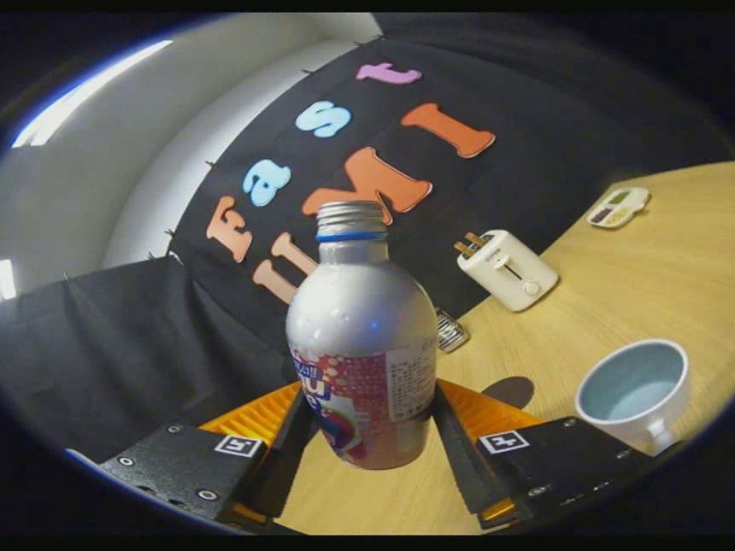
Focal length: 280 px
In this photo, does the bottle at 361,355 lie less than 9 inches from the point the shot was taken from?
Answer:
Yep
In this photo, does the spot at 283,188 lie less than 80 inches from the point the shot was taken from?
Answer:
Yep
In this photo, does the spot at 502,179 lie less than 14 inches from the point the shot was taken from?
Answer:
Nope
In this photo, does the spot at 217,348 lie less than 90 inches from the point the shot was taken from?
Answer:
Yep
